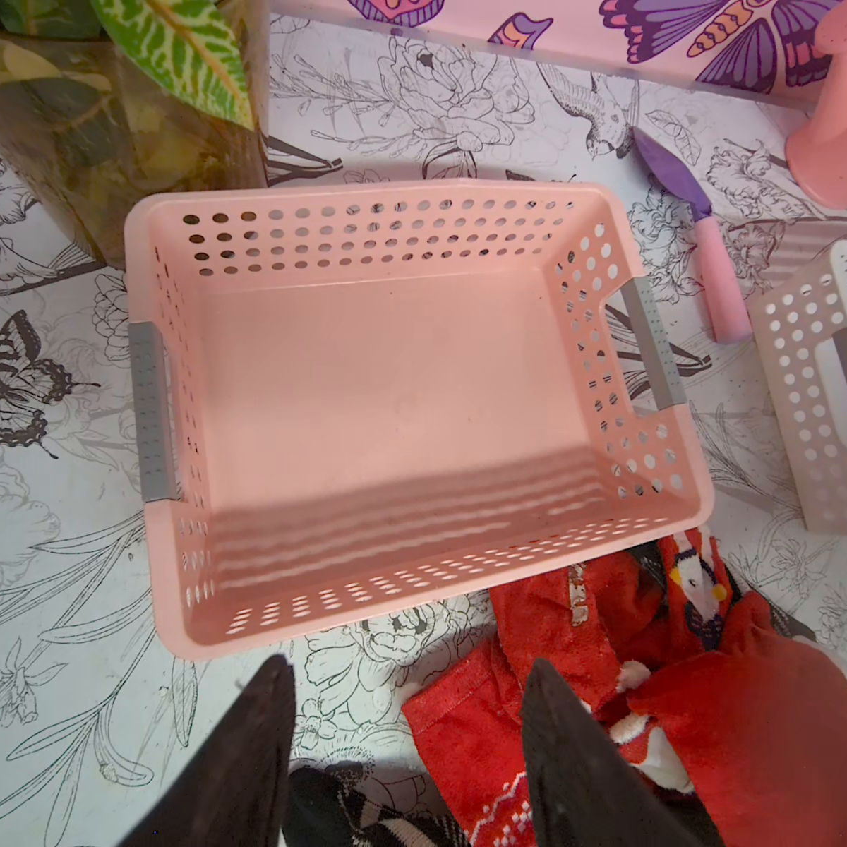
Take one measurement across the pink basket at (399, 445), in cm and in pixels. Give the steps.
True size: about 29.3 cm
Opposite edges: (137, 431), (677, 378)
Size in pixels = sqrt((677 - 137)^2 + (431 - 378)^2) = 543 px
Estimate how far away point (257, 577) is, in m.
0.282
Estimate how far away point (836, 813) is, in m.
0.188
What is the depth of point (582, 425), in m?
0.354
